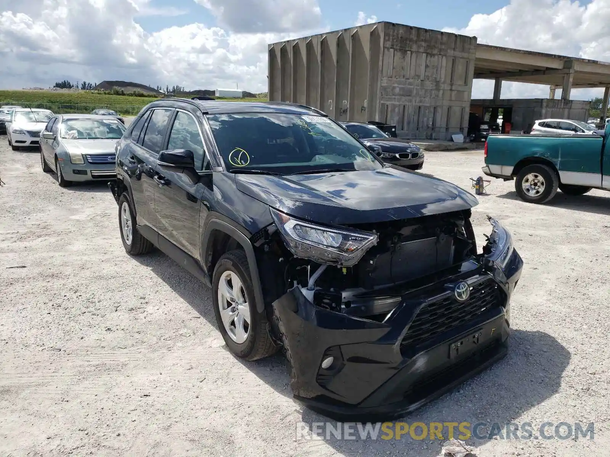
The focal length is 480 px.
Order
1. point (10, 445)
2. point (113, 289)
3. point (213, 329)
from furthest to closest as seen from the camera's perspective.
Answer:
1. point (113, 289)
2. point (213, 329)
3. point (10, 445)

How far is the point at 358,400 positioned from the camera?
8.63 ft

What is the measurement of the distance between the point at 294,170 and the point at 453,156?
1896 centimetres

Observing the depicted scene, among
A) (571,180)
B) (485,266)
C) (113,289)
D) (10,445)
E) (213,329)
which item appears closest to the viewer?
(10,445)

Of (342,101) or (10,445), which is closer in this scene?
(10,445)

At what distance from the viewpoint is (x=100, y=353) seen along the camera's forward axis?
12.0 feet

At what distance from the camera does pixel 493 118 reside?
1532 inches

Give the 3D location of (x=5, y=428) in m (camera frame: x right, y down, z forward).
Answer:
(-1.75, 1.17, 2.79)

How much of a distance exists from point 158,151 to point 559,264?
4782 mm

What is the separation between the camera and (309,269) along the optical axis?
2.78 metres

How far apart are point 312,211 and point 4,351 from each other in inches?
108

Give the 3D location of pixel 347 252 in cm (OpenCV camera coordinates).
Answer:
(24, 13, 262)

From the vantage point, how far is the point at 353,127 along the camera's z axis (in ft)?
50.2

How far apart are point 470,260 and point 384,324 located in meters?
1.06

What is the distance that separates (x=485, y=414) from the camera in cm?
290

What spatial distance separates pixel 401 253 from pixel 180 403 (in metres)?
1.69

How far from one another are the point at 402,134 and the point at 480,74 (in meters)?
21.1

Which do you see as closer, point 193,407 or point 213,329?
point 193,407

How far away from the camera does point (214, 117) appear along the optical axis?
4.05 meters

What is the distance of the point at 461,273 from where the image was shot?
3061 millimetres

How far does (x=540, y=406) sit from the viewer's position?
3.00m

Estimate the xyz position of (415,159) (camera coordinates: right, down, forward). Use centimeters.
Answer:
(308, -193, 1331)

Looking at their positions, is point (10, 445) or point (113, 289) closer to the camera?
point (10, 445)
